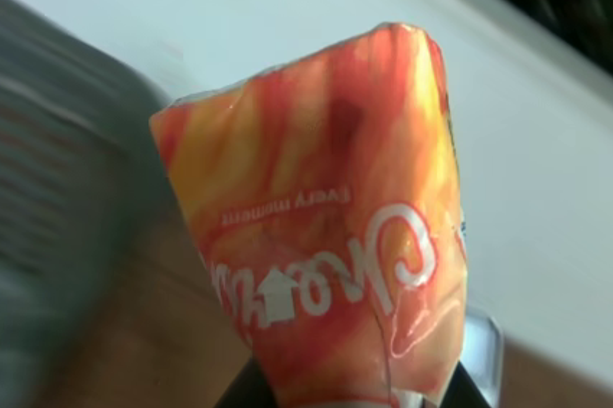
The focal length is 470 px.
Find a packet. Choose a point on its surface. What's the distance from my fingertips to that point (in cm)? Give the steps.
Where the fingertips would meet: pixel (343, 350), depth ≈ 9.5 cm
Packet: pixel (307, 153), depth ≈ 6.9 cm
Forward = object depth − fingertip depth = 6.9 − 9.5 = -2.6 cm
Right of the fingertips ≈ -0.5 cm
Down from the fingertips ≈ -3.8 cm
Total distance = √(forward² + right² + down²) = √((-2.6)² + (-0.5)² + (-3.8)²) = 4.6 cm
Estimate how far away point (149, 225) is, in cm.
55.3
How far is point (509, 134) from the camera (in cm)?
48.6
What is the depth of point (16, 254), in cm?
45.9
